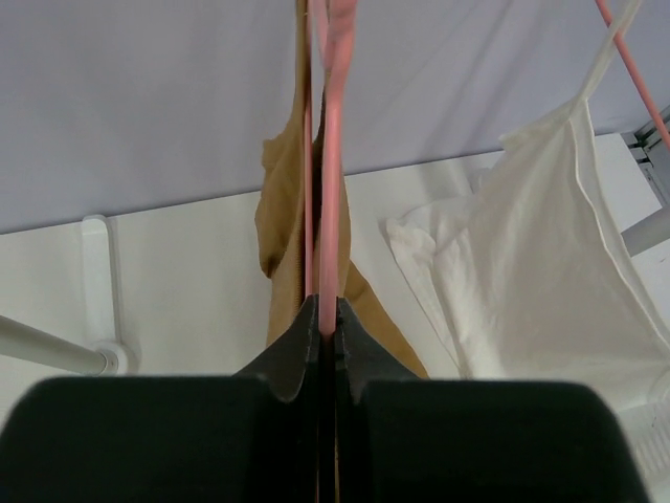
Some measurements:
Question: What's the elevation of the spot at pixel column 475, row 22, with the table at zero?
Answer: 23.0 cm.

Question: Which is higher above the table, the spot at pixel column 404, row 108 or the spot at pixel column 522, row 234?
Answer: The spot at pixel column 522, row 234.

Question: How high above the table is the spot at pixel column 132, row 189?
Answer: 4.8 cm.

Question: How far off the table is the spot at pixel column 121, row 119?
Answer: 16.7 cm.

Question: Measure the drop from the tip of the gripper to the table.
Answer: 34.8 cm.

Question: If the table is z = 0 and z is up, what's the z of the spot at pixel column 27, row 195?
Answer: 7.1 cm.

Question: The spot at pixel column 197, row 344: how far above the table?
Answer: 0.0 cm.

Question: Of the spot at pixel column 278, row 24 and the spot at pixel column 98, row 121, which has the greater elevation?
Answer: The spot at pixel column 278, row 24.

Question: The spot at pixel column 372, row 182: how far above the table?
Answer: 0.0 cm.

